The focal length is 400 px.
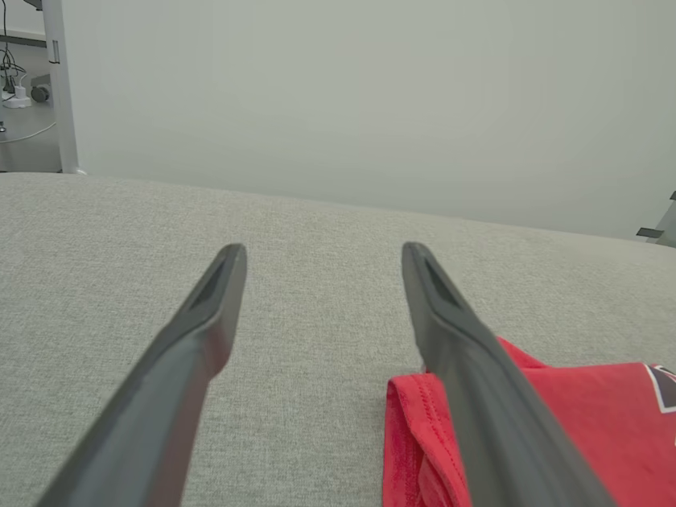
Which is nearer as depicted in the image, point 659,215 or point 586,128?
point 586,128

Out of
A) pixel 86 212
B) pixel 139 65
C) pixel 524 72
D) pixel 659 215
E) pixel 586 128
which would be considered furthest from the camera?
pixel 659 215

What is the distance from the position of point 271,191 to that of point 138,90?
10.97 inches

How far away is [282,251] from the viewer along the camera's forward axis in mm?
358

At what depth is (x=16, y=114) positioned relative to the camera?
4.731 ft

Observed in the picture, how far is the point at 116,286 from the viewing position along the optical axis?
0.281 metres

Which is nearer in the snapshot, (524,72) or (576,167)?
(524,72)

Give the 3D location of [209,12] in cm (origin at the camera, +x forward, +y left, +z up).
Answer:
(54.6, 18.8, 35.8)

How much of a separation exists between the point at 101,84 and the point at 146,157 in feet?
0.442

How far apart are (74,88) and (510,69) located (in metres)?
0.714

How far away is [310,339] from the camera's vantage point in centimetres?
27.9

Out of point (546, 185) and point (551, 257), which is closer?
point (551, 257)

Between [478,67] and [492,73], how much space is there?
27 mm

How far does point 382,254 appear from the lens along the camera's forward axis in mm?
389

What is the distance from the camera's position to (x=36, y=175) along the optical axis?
423 mm

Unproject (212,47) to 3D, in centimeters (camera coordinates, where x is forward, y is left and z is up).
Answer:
(57.4, 19.3, 31.8)

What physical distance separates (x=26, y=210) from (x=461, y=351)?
415 mm

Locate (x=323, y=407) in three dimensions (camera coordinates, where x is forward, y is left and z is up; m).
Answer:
(0.240, 0.009, -0.091)

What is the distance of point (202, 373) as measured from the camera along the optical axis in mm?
75

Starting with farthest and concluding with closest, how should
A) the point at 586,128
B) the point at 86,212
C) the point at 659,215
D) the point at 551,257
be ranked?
the point at 659,215 → the point at 586,128 → the point at 551,257 → the point at 86,212

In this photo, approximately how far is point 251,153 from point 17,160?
99.4cm

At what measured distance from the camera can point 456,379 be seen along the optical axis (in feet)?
0.253

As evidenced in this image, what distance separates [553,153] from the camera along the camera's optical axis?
74.7cm
